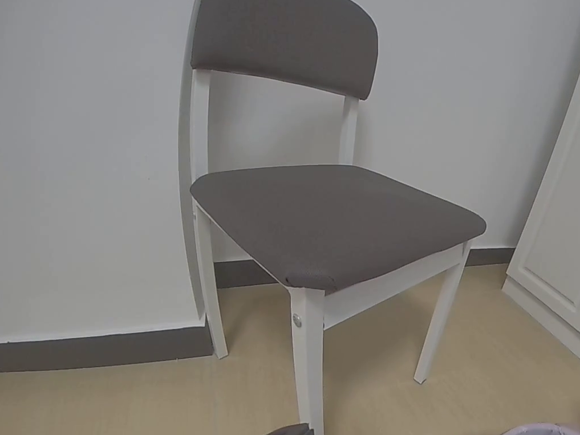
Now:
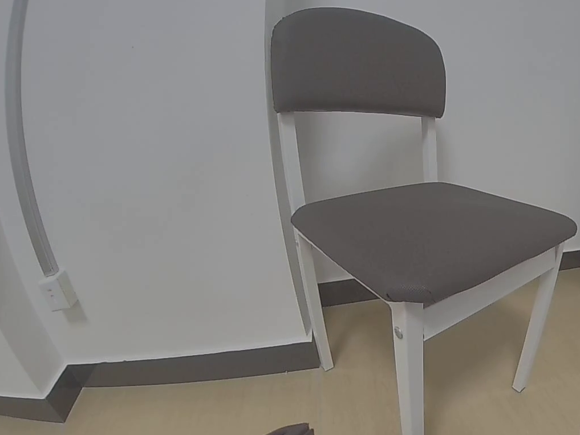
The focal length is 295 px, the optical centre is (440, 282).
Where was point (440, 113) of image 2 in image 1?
[365, 95]
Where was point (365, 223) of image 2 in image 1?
[270, 201]
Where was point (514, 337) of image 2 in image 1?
[417, 329]
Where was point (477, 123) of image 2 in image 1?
[400, 111]
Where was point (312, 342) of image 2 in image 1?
[205, 327]
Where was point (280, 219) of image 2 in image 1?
[179, 187]
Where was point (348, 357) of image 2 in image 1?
[243, 345]
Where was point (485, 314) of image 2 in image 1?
[388, 305]
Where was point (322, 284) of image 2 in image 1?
[218, 264]
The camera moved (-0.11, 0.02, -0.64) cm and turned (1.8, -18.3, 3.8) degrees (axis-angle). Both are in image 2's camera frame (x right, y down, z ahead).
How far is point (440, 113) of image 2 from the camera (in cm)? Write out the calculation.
Same point in image 1: (365, 95)
Lens distortion: too large to triangulate
Depth by eye ≈ 63.6 cm
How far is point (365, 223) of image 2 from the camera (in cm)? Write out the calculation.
Same point in image 1: (270, 201)
Lens distortion: too large to triangulate
Depth by eye ≈ 40.9 cm
